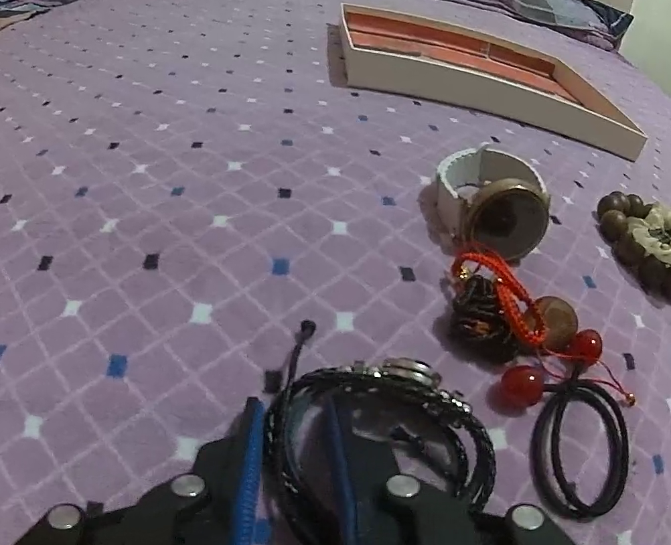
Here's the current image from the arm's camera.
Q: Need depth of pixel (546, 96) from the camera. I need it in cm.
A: 31.6
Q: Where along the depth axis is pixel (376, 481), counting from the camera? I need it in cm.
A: 8.0
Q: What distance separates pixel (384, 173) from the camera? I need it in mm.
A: 226
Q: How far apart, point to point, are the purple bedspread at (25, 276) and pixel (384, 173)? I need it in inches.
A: 7.4
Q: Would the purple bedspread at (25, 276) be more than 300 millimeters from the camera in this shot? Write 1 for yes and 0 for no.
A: 0
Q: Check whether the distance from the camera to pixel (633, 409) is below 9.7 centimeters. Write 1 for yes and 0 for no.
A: 0
